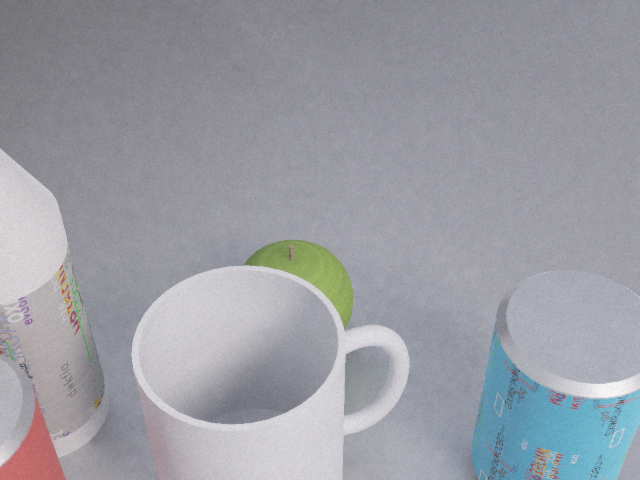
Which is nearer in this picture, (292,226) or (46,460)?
(46,460)

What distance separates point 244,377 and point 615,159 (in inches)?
13.21

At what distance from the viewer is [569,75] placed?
0.743 meters

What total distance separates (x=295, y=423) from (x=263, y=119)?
36.7 centimetres

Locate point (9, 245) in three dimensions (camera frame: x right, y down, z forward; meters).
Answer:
(-0.131, 0.002, 0.392)

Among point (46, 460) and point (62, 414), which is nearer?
point (46, 460)

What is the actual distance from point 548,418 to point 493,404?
3.4 cm

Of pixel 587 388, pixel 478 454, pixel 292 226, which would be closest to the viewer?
pixel 587 388

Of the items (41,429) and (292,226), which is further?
(292,226)

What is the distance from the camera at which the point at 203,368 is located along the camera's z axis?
1.538ft

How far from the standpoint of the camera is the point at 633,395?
39.0cm

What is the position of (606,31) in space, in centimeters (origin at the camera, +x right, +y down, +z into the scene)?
(24.4, -17.8, 79.1)

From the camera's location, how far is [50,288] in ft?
1.371

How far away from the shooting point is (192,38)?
0.785 metres

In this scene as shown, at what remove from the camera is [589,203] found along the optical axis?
632 mm

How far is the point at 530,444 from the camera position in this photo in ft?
1.374

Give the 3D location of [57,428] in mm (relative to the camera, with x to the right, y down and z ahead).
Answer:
(-134, 96, 472)

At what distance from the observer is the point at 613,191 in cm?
64.1

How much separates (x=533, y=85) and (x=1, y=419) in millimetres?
506

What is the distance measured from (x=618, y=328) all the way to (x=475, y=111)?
13.07 inches

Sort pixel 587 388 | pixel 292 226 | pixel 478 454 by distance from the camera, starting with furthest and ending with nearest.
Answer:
1. pixel 292 226
2. pixel 478 454
3. pixel 587 388

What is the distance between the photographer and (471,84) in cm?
73.5

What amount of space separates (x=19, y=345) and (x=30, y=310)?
0.83 inches
